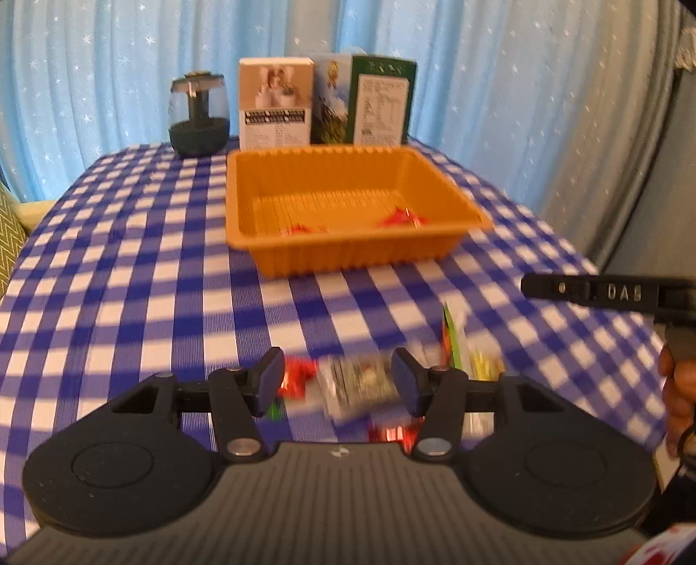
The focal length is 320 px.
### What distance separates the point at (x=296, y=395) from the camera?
~20.7 centimeters

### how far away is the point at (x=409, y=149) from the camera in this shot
~45.7 centimeters

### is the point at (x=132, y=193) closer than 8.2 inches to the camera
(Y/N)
N

